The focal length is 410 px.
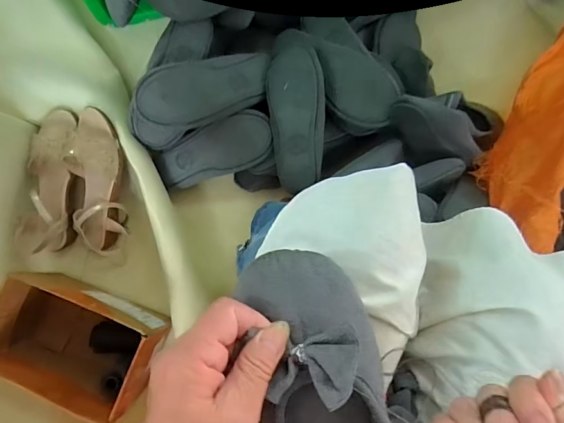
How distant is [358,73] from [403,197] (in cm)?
40.8

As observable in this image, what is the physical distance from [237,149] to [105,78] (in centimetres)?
29.2

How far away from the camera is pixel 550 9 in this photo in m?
0.853

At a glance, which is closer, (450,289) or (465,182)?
(450,289)

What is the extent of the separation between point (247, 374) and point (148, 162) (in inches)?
21.39

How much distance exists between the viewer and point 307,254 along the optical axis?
273 millimetres

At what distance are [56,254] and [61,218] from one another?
0.282ft

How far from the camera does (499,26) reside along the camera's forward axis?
36.07 inches

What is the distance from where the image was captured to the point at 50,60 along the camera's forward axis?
0.772 metres

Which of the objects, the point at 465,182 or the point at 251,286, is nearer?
the point at 251,286

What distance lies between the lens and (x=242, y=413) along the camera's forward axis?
0.738 feet

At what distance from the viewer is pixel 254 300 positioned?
0.890 ft

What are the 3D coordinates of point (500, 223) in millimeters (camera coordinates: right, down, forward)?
(207, 11, 393)

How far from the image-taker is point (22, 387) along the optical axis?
0.576 metres

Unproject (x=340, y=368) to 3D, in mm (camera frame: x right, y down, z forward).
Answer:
(35, 92, 245)

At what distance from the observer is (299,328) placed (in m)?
0.265

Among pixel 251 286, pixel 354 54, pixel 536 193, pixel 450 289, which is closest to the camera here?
pixel 251 286

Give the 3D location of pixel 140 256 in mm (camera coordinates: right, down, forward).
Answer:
(-267, 85, 780)

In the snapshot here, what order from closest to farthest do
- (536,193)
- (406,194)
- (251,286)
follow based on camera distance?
(251,286), (406,194), (536,193)

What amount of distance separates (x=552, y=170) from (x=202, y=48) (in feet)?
1.914

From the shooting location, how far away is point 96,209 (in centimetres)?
71.2

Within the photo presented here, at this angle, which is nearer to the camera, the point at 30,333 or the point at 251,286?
the point at 251,286

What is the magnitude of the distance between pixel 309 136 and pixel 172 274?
1.026ft
